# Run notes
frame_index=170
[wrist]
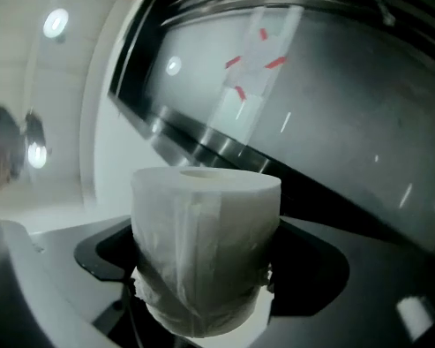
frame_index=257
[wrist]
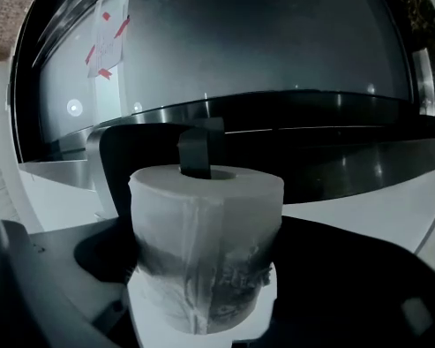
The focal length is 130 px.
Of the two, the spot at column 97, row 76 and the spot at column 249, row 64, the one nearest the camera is the spot at column 249, row 64.
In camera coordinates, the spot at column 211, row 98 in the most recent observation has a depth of 33cm.
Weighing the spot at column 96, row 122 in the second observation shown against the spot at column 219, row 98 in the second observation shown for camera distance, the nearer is the spot at column 219, row 98 in the second observation shown.
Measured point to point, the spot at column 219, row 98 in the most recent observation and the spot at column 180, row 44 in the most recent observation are 22cm apart.
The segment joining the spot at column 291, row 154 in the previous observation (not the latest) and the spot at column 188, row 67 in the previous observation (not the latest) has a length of 81cm.
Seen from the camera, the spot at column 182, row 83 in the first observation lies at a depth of 74cm.
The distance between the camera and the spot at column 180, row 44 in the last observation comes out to 28cm.
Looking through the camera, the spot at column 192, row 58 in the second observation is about 29cm away.
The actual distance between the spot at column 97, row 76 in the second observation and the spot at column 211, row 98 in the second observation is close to 52cm.
